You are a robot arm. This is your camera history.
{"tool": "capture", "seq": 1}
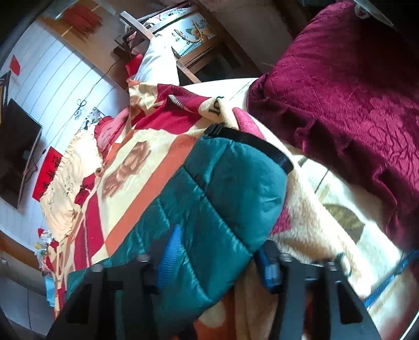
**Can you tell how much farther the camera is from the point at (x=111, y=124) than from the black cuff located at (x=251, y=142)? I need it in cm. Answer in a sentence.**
Subtracting the depth of the black cuff located at (x=251, y=142) from that of the point at (x=111, y=124) gives 59.8 centimeters.

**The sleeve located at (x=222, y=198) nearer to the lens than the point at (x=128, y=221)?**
yes

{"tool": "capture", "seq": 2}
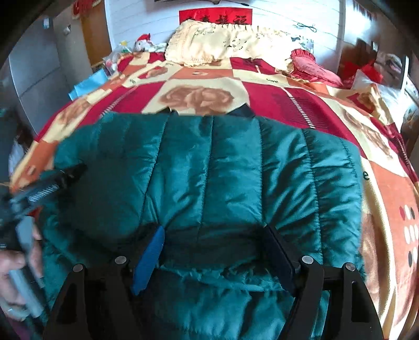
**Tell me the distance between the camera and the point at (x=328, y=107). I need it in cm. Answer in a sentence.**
Along the camera's viewing axis, the point at (x=328, y=107) is 32.8 centimeters out.

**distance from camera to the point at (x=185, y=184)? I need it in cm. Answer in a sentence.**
The point at (x=185, y=184) appears at a camera distance of 12.6 centimeters.

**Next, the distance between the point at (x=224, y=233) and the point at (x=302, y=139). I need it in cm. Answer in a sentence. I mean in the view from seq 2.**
Measured point to point, the point at (x=224, y=233) and the point at (x=302, y=139) are 11.8 centimeters apart.

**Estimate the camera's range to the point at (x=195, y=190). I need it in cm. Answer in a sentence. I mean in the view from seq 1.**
The range from the camera to the point at (x=195, y=190) is 13.4 centimeters.

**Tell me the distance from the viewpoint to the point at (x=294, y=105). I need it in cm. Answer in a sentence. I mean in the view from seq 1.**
The distance between the lens and the point at (x=294, y=105) is 14.9 centimeters.

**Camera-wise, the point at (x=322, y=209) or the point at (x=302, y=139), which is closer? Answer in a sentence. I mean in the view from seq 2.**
Of the point at (x=322, y=209) and the point at (x=302, y=139), nearest the camera position is the point at (x=322, y=209).

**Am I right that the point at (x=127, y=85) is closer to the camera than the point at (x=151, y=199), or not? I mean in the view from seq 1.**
no

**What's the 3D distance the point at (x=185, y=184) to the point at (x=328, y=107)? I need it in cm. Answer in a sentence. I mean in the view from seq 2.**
Going straight from the point at (x=185, y=184) to the point at (x=328, y=107) covers 46.4 centimeters.

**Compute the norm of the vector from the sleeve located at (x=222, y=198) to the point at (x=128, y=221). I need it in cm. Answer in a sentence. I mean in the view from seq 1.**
Measured in 3D, the distance from the sleeve located at (x=222, y=198) to the point at (x=128, y=221) is 21.1 centimeters.

